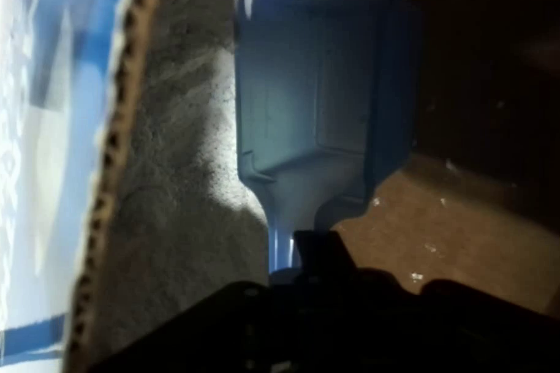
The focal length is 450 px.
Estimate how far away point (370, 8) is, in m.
0.150
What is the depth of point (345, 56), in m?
0.154
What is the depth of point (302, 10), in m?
0.155
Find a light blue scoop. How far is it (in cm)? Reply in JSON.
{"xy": [296, 122], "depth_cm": 16.1}
